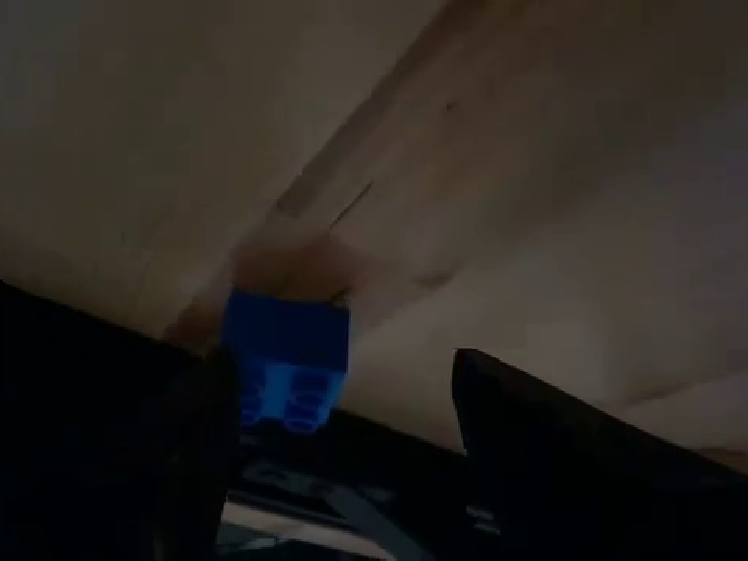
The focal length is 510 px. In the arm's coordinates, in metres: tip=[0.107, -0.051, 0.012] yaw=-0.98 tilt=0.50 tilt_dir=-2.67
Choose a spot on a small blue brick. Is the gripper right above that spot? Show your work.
Small blue brick: pixel (282, 335)
Spot straight below the gripper: (352, 282)
Error right in the picture: about -0.017 m
Error up in the picture: about -0.007 m
Picture right, in the arm's axes = (cos(yaw), sin(yaw)) = (cos(-0.98), sin(-0.98)) = (0.557, -0.830)
Picture up, in the arm's axes = (-sin(yaw), cos(yaw)) = (0.830, 0.557)
Move = error right * picture right + error up * picture up = -0.017 * (0.557, -0.830) + (-0.007) * (0.830, 0.557) = (-0.015, 0.010) m
Target = tip + move = (0.107, -0.051) + (-0.015, 0.010) = (0.092, -0.041) m
Distance to move = sqrt((-0.015)^2 + 0.010^2) = 0.018 m
Lined up (within 0.02 m)? 0.018 < 0.02, so yes
